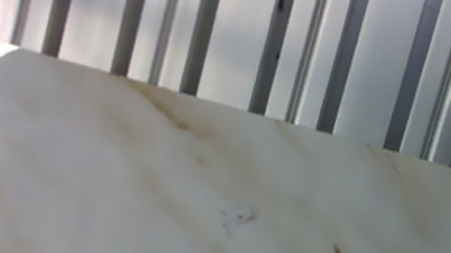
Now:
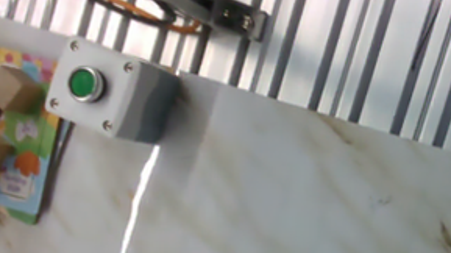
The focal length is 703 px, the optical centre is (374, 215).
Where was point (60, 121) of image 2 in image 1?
out of view
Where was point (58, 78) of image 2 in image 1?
out of view
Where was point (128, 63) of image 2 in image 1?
out of view
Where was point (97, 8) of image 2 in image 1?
out of view
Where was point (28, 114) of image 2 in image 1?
out of view
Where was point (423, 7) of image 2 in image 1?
out of view
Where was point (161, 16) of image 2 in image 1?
out of view
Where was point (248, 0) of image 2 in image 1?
out of view
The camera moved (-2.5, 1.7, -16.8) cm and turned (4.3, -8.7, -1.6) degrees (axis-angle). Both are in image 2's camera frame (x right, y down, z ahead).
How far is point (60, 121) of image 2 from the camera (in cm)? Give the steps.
Same point in image 1: out of view, so can't triangulate
Depth ≈ 68.1 cm
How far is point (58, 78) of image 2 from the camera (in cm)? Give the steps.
Same point in image 1: out of view, so can't triangulate
Depth ≈ 60.5 cm
